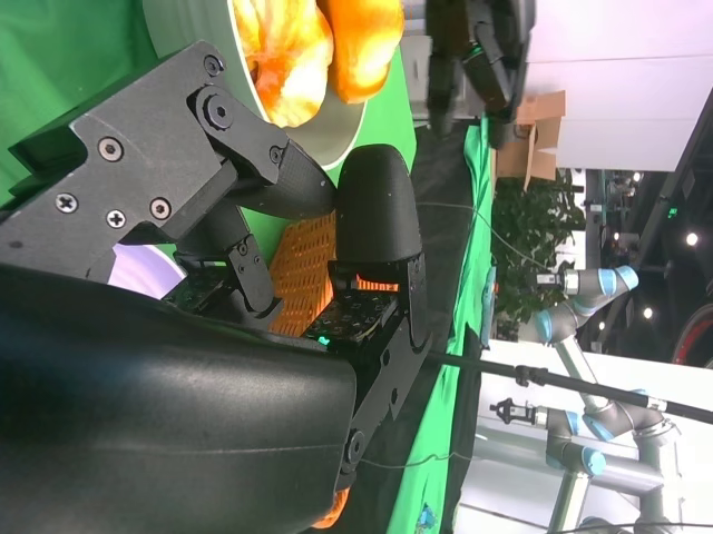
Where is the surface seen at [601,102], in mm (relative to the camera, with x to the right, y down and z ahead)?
(1302, -889, 2336)

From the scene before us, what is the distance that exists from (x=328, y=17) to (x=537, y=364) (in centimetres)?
189.5

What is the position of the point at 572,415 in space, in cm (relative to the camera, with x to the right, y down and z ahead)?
(68.3, 48.8, 139.8)

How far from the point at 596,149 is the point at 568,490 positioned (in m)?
2.05

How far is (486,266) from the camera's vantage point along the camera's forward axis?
64.86 inches

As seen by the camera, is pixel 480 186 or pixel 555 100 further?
pixel 555 100

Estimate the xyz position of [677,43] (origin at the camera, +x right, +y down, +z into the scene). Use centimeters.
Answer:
(150.5, -105.9, 204.2)

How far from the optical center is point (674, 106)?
227.4 cm

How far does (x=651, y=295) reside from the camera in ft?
17.29

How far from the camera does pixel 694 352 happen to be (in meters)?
4.50

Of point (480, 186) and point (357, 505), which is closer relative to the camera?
point (357, 505)

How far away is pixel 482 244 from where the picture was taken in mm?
1449

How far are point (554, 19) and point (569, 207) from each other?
2.66 m

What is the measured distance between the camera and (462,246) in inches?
43.00

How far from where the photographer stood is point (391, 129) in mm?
730

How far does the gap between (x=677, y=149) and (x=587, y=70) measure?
770 millimetres

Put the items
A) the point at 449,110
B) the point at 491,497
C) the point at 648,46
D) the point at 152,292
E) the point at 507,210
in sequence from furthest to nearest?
the point at 507,210, the point at 648,46, the point at 491,497, the point at 449,110, the point at 152,292

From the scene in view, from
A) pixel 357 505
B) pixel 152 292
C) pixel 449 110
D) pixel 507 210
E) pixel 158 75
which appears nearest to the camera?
pixel 158 75

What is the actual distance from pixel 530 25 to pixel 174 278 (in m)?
0.33

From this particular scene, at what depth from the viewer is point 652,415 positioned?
4.992ft

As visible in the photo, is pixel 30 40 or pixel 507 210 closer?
pixel 30 40

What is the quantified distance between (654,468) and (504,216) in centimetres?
330.1

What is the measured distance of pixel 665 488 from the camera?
1429 millimetres
